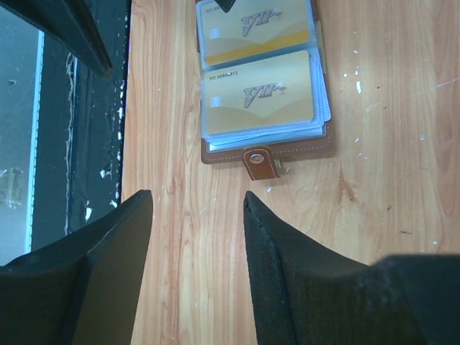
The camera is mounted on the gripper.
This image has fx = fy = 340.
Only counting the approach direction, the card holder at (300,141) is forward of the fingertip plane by 8.4 centimetres.
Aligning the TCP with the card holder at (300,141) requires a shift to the right.
